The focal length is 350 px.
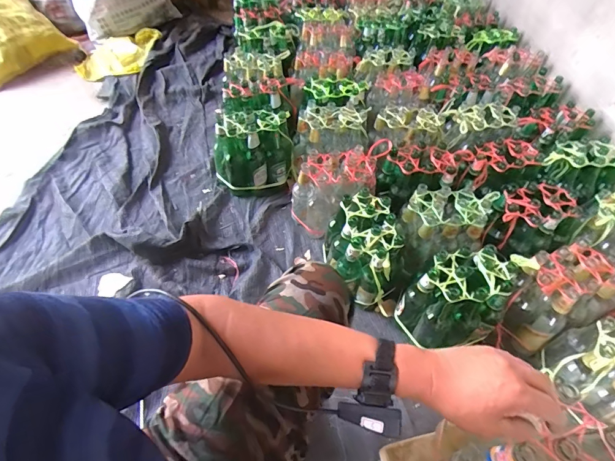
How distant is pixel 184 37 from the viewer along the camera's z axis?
176.7 cm

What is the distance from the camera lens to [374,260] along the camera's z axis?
90.4 cm

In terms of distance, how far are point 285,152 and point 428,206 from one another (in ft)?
1.706

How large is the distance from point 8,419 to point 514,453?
1.617 ft

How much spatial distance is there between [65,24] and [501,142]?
180.0 cm

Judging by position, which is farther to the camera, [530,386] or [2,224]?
[2,224]

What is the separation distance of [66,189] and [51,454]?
124.4 centimetres

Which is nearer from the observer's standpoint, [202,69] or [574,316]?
[574,316]

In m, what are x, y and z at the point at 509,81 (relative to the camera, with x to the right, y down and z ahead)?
(0.814, -0.600, 1.432)

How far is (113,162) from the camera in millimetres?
1343

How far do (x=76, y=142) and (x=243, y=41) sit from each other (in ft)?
2.645

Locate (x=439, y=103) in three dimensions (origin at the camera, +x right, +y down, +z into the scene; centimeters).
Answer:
(51.8, -49.7, 139.4)

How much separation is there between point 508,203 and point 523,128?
455 mm

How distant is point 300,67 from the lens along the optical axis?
4.994 ft

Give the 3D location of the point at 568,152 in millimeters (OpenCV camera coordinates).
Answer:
(854, -256, 1162)

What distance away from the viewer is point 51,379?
22.5 centimetres

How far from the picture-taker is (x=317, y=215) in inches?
46.80

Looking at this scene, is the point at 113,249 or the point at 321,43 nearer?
the point at 113,249

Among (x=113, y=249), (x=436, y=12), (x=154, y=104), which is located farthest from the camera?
(x=436, y=12)

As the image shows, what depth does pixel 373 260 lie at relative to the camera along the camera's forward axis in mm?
906

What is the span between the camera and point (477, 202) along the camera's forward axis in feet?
3.396

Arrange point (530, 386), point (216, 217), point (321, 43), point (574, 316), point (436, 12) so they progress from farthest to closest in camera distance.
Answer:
point (436, 12) > point (321, 43) > point (216, 217) > point (574, 316) > point (530, 386)

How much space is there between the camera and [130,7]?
5.045 feet
